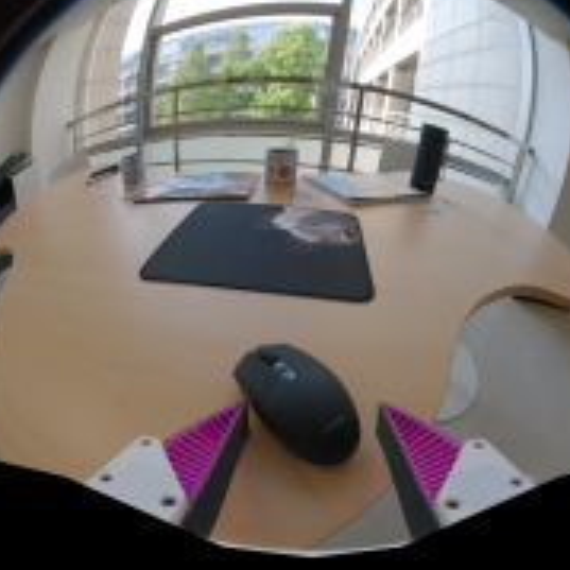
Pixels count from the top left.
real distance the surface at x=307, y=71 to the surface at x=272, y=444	204 centimetres.
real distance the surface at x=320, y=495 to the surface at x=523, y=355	184 centimetres.
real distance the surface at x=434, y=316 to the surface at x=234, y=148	196 centimetres.
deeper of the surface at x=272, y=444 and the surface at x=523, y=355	The surface at x=523, y=355.
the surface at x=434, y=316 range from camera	29 centimetres.
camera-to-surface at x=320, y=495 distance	15 centimetres.
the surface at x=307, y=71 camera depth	147 centimetres.
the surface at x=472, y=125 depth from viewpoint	148 centimetres.
